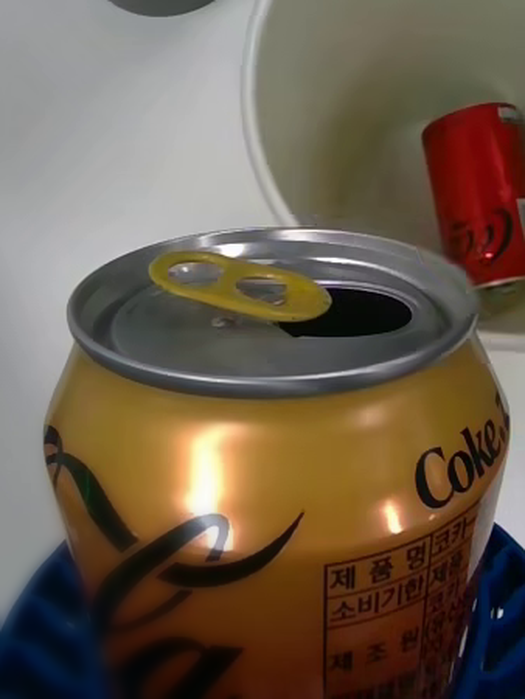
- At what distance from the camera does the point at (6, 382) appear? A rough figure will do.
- Close to 499 mm.
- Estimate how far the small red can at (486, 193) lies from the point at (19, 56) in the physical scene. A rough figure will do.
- Around 410 mm, point to point.
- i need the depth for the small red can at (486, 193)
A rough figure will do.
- That's 383 mm.
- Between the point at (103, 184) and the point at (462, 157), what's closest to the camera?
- Going with the point at (462, 157).
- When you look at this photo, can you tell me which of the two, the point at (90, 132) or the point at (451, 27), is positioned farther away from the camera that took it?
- That's the point at (90, 132).
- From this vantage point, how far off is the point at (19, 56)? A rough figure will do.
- It's roughly 520 mm from the lens.
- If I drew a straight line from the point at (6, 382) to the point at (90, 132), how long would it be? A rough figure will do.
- Around 216 mm, point to point.
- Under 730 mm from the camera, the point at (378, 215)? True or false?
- true
